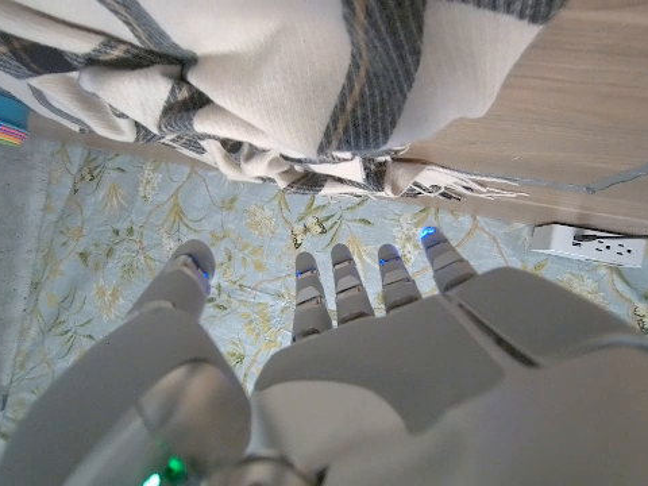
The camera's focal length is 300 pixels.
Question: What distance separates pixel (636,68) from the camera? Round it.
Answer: Roughly 6 inches.

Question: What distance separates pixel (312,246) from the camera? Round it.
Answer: Roughly 27 inches.

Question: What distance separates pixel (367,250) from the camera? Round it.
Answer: Roughly 26 inches.

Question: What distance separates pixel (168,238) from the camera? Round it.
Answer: Roughly 31 inches.

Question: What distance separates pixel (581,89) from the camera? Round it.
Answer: Roughly 7 inches.

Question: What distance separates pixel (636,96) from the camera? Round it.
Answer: Roughly 7 inches.

